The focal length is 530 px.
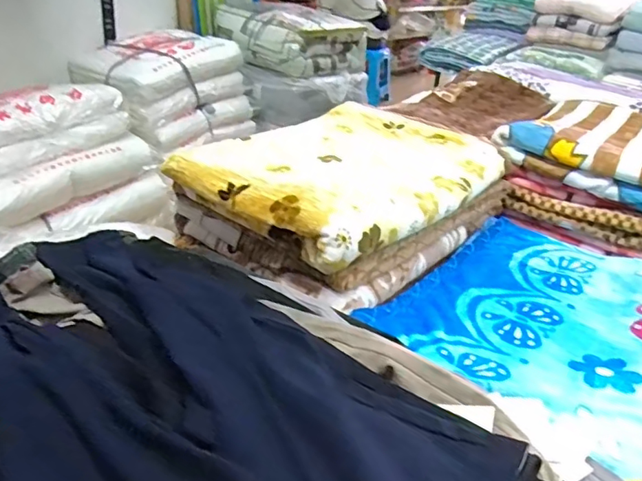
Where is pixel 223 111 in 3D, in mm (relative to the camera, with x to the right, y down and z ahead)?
(-423, -570, 2376)

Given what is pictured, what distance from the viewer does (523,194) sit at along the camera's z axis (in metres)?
1.395

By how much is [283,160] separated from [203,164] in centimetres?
17.5

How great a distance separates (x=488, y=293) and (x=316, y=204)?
422mm

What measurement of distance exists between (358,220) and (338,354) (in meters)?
0.287

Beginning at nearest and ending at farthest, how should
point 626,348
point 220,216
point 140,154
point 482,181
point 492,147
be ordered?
point 626,348 < point 220,216 < point 482,181 < point 492,147 < point 140,154

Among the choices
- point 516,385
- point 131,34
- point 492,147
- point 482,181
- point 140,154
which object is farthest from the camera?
point 131,34

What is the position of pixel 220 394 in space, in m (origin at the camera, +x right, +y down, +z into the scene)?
(-0.113, 0.174, 0.623)

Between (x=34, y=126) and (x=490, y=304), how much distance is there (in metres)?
1.558

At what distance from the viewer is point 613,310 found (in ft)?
3.449

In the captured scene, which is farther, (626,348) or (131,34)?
(131,34)

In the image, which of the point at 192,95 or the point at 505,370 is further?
the point at 192,95

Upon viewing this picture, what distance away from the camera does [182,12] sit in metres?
2.660

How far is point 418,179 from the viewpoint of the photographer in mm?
1154

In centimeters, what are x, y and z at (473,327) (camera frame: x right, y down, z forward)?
(28.3, 16.0, 97.1)

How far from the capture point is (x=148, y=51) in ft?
7.049

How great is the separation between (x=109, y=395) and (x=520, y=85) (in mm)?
1888

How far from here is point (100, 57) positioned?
2477 millimetres

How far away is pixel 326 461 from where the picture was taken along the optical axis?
56.2cm

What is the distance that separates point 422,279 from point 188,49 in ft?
5.348

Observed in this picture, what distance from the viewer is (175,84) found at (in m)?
2.118

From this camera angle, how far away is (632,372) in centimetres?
86.8

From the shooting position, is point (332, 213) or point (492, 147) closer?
point (332, 213)
